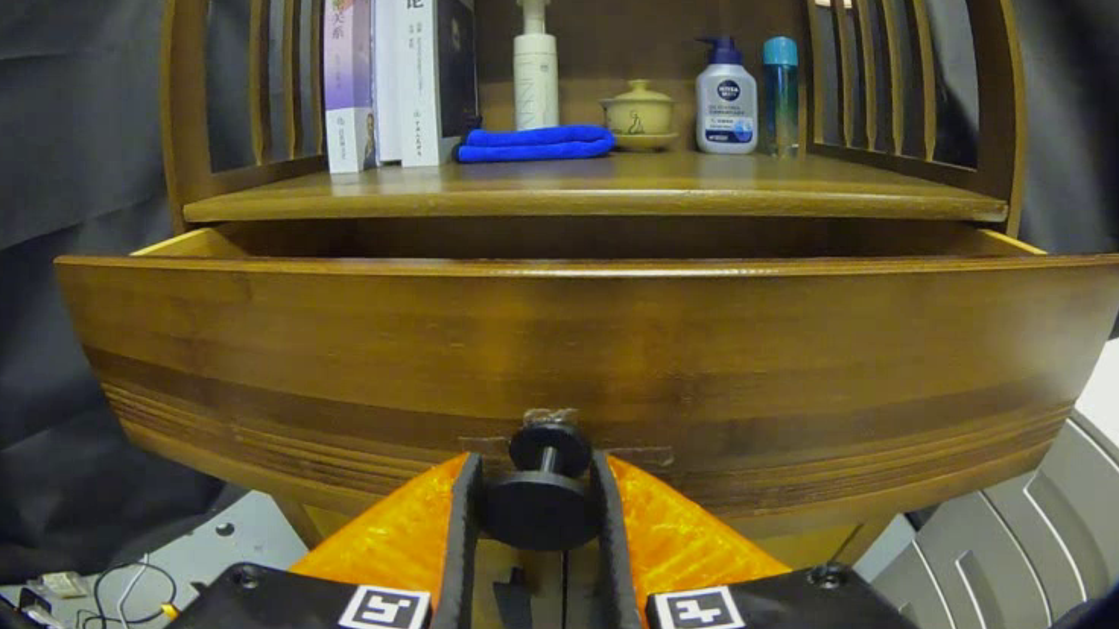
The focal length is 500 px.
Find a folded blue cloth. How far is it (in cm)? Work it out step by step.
Location: (535, 145)
Endpoints: (456, 147), (616, 140)
Size in pixels = √((616 − 456)² + (147 − 140)²) = 160 px
Physical size ≈ 13.9 cm
Depth = focal length × physical size ÷ size in pixels = 500 × 13.9 ÷ 160 = 43.4 cm
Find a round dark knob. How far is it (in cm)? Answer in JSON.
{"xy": [543, 497], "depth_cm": 11.7}
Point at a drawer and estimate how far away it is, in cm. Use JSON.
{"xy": [596, 353], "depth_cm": 14.4}
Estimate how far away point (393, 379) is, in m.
0.155
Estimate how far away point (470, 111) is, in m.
0.524
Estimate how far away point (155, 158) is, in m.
0.670
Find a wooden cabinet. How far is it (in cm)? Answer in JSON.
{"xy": [596, 3], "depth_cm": 51.6}
